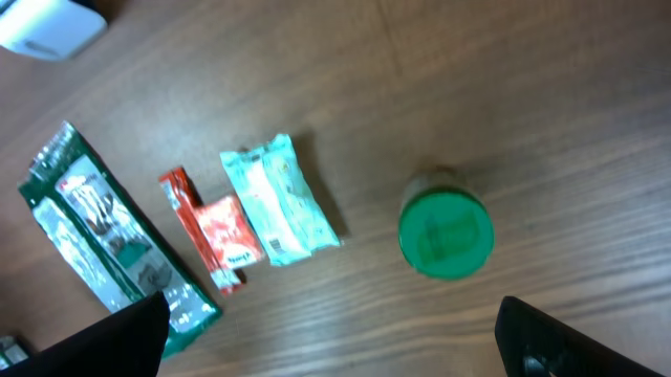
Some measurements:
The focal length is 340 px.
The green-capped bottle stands 84mm high.
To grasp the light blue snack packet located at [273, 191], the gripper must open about 70mm.
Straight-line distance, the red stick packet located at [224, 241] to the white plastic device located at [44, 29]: 261mm.
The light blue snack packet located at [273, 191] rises 34mm from the table.
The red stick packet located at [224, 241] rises 26mm from the table.
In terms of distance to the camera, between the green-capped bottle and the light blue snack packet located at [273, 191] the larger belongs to the light blue snack packet.
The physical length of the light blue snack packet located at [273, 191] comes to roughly 117mm.
